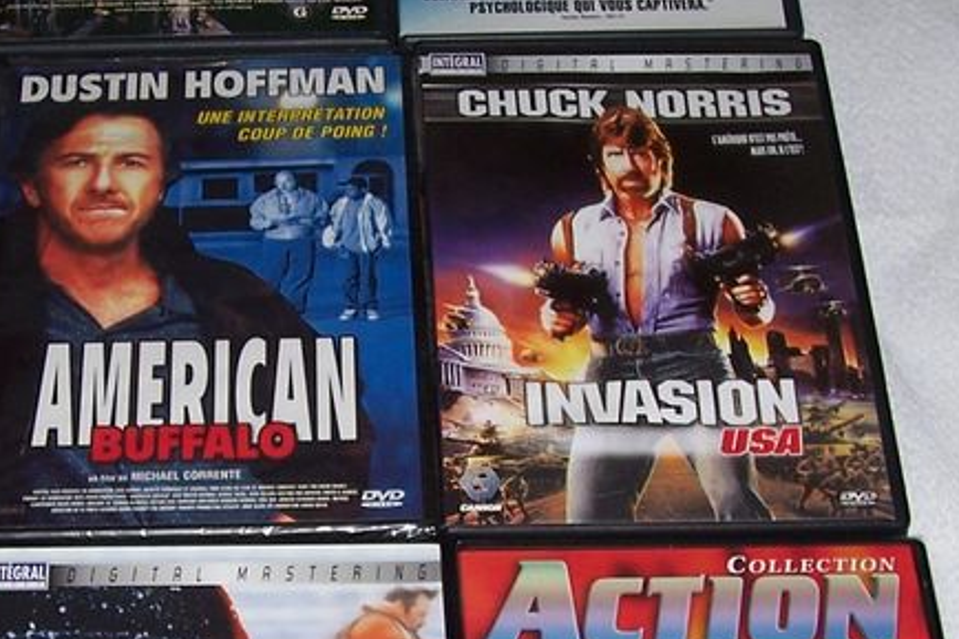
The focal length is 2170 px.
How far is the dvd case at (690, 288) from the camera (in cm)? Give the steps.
Edge pixels: (428, 291), (869, 291)
Real size ≈ 14.1 cm
Size in the image = 869 - 428 = 441 px
Distance = focal length · real size / size in the image = 2170 · 14.1 / 441 = 69.4 cm
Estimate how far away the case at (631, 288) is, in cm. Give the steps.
Edge pixels: (428, 291), (869, 291)
Real size ≈ 14.1 cm
Size in the image = 869 - 428 = 441 px
Distance = focal length · real size / size in the image = 2170 · 14.1 / 441 = 69.4 cm
